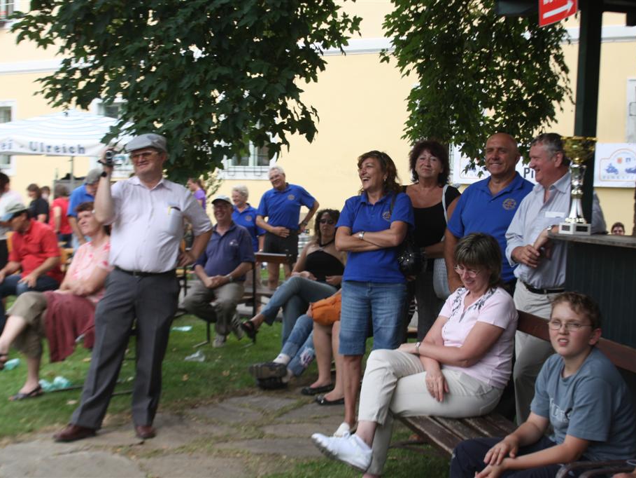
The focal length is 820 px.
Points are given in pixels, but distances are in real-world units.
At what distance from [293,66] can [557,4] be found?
92.6 inches

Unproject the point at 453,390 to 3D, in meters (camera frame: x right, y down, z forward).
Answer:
(0.69, 0.78, 4.23)

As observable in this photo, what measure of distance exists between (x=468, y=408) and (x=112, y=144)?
10.9 ft

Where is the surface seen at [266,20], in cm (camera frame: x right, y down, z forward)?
(-36, -154, 581)

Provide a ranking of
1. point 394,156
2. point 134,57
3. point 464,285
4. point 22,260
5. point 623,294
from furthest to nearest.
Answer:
point 394,156 > point 22,260 > point 134,57 > point 464,285 > point 623,294

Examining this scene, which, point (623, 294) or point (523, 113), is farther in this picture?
point (523, 113)

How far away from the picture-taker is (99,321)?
5.55m

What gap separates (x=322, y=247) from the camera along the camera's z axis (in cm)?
765

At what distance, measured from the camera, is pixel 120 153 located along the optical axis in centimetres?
634

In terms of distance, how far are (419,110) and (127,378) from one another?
416 centimetres

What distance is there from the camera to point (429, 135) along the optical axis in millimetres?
8827

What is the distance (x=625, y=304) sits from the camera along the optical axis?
3827mm

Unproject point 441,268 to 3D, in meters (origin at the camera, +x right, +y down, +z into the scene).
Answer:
(0.85, 0.20, 5.68)

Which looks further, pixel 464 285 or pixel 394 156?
pixel 394 156

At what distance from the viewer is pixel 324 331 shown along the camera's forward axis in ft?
22.2

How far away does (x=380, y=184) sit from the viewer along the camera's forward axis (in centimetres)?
540

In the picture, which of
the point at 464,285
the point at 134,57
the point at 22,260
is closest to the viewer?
the point at 464,285

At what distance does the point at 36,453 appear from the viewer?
16.8ft

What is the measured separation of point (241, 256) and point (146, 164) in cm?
307

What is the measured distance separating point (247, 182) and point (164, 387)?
44.8 feet

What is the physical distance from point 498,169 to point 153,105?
8.42 ft

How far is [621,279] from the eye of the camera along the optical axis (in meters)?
3.86

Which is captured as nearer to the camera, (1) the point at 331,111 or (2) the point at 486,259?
(2) the point at 486,259
